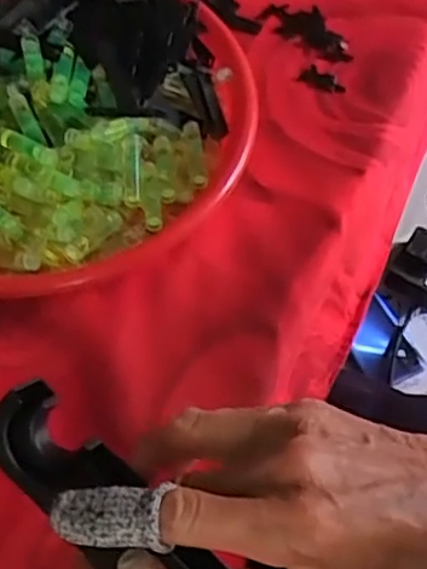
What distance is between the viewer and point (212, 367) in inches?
15.59

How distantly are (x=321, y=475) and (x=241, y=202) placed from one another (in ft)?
0.713

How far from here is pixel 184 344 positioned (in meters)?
0.397

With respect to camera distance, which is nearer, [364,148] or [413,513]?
[413,513]

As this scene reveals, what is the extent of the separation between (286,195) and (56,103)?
137mm

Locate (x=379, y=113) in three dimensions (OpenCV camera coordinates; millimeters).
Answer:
(104, -106, 485)

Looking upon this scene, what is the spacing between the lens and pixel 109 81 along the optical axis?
446 mm

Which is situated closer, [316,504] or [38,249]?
[316,504]

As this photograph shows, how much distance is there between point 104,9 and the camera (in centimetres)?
45.7

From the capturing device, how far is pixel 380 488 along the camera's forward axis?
0.863ft

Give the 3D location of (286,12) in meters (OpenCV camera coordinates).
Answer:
(0.050, -0.182, 0.532)

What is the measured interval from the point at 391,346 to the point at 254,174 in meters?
0.434

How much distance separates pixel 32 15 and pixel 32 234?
133 millimetres

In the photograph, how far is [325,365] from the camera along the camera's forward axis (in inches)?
19.60

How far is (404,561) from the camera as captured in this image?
25.8 centimetres

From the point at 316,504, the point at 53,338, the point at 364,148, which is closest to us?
the point at 316,504

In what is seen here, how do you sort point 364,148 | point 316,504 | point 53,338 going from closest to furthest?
point 316,504 → point 53,338 → point 364,148

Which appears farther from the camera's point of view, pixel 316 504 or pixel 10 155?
pixel 10 155

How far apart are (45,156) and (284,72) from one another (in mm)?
175

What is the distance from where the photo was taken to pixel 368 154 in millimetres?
470

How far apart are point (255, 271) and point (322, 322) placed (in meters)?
0.097

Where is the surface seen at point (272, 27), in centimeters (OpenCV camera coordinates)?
(4.0, -17.0, 52.4)

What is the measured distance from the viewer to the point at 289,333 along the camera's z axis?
406mm
